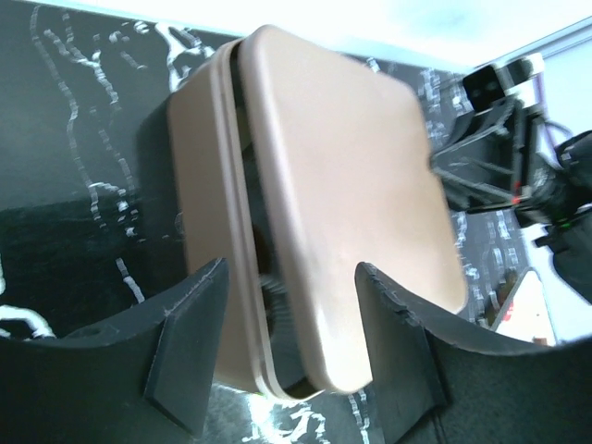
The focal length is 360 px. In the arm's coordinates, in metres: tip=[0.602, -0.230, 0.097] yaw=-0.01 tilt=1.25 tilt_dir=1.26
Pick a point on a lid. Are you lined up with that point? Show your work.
Lid: at (352, 193)
Spot straight below the gripper: (269, 275)
Gap right in the picture ≈ 0.049 m
Gap up in the picture ≈ 0.048 m
Picture right, in the arm's axes = (cos(yaw), sin(yaw)) = (cos(-0.01), sin(-0.01)) = (1.000, -0.010)
Picture up, in the arm's axes = (-sin(yaw), cos(yaw)) = (0.010, 1.000)
Move = gap right * picture right + gap up * picture up = 0.049 * (1.000, -0.010) + 0.048 * (0.010, 1.000) = (0.049, 0.048) m
Target = tip + move = (0.602, -0.230) + (0.049, 0.048) = (0.651, -0.182) m
Distance to move = sqrt(0.049^2 + 0.048^2) = 0.069 m
Lined up (within 0.02 m)? 0.069 >= 0.02, so no
